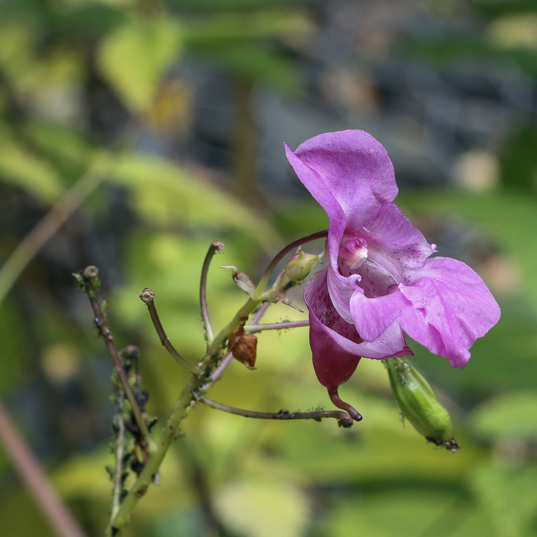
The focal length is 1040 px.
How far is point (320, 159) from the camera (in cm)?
14.7
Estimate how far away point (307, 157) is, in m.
0.146
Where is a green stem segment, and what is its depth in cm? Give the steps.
Location: (282, 413)
Opposite edges: (198, 401), (352, 419)
Size in pixels = √((352 − 198)² + (419 − 401)²) = 155 px
True size ≈ 2.2 cm
Depth = focal length × true size / size in pixels = 1040 × 2.2 / 155 = 14.8 cm
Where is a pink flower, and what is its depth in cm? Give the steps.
Location: (378, 268)
Opposite edges: (322, 134), (451, 365)
Size in pixels = √((451 − 322)² + (365 − 134)²) = 265 px
True size ≈ 3.7 cm
Depth = focal length × true size / size in pixels = 1040 × 3.7 / 265 = 14.5 cm
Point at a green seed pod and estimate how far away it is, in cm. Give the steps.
Location: (419, 403)
Opposite edges: (389, 358), (452, 451)
Size in pixels = √((452 − 389)² + (451 − 358)²) = 112 px
True size ≈ 1.6 cm
Depth = focal length × true size / size in pixels = 1040 × 1.6 / 112 = 14.9 cm
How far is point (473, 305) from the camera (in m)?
0.145
